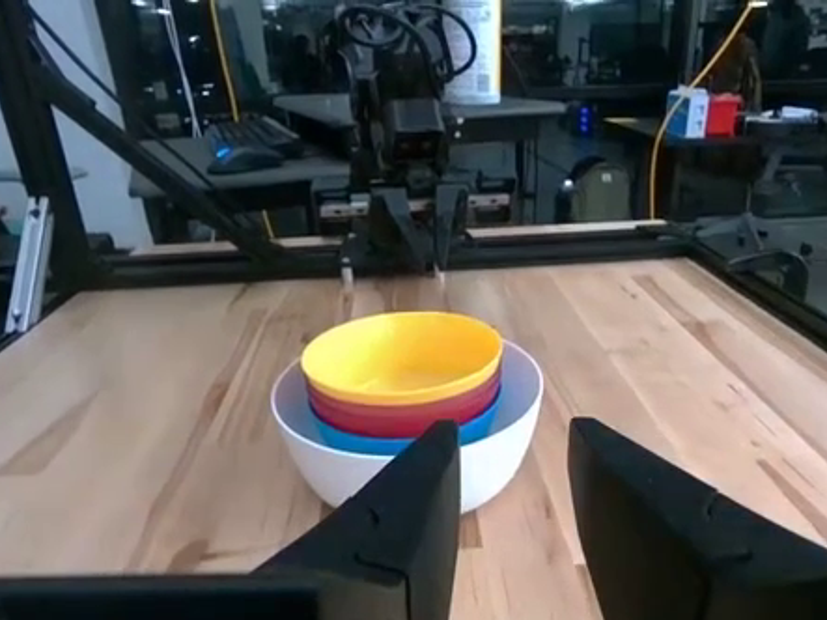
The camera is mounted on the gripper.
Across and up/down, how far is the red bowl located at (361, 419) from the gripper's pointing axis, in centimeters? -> 6.4 centimeters left; 9.7 centimeters down
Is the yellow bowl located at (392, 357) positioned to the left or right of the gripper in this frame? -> Left
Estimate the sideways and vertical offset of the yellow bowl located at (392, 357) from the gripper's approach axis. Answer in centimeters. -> 5.8 centimeters left; 10.1 centimeters down
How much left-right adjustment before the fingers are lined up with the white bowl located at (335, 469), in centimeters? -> 7.5 centimeters left
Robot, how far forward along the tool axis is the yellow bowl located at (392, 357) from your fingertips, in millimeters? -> 282 millimeters
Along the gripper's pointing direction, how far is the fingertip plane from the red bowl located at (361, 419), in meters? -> 0.187 meters
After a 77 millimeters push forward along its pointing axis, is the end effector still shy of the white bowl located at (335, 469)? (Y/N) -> Y
